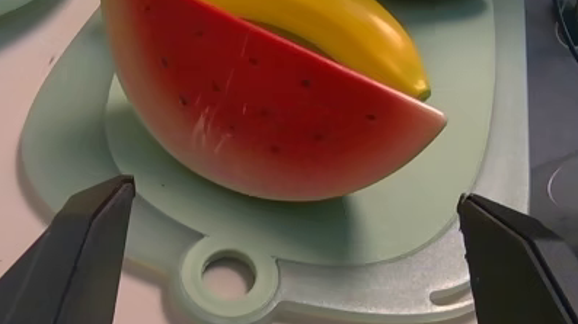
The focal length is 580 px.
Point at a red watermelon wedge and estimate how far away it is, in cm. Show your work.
Position in the image: (267, 118)
Opposite edges: (111, 45), (388, 174)
Size in pixels = sqrt((388 - 111)^2 + (174 - 45)^2) = 306 px
Physical size ≈ 10.3 cm
Depth = focal length * physical size / size in pixels = 580 * 10.3 / 306 = 19.5 cm
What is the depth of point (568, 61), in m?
1.62
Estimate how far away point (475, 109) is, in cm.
25.2
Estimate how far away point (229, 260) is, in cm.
19.6
